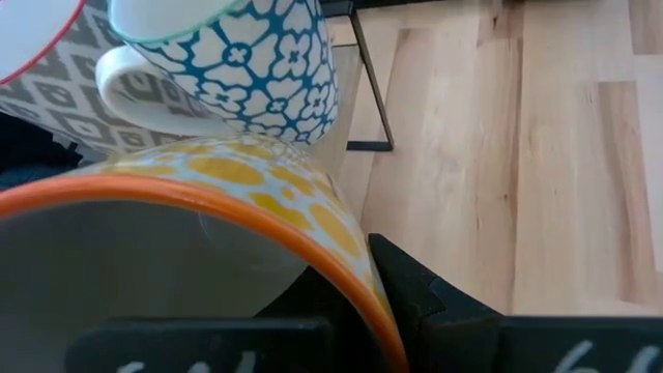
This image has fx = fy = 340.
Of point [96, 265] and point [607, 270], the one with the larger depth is point [607, 270].
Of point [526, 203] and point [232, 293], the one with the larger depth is point [526, 203].
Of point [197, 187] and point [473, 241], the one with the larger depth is point [473, 241].
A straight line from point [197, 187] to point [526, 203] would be 30.7 cm long.
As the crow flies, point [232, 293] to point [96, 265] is 5.7 cm.
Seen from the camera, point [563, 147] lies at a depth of 30.7 cm.
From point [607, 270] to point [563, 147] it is 11.3 cm.
